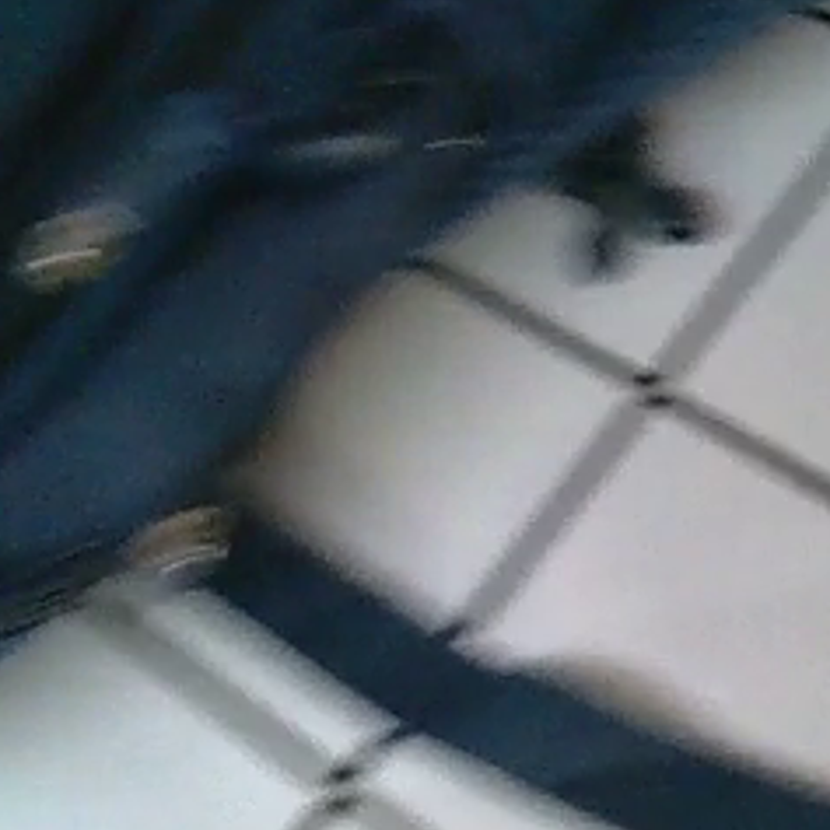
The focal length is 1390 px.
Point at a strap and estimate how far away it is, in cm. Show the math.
Position in the image: (600, 765)
Endpoints: (552, 796), (598, 697)
Span in the image = √((598 − 552)² + (796 − 697)²) = 109 px
Real span ≈ 2.0 cm
Depth = focal length × real span ÷ span in the image = 1390 × 2.0 ÷ 109 = 25.5 cm
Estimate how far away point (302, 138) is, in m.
0.246
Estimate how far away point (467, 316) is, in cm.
29.3
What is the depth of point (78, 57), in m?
0.253
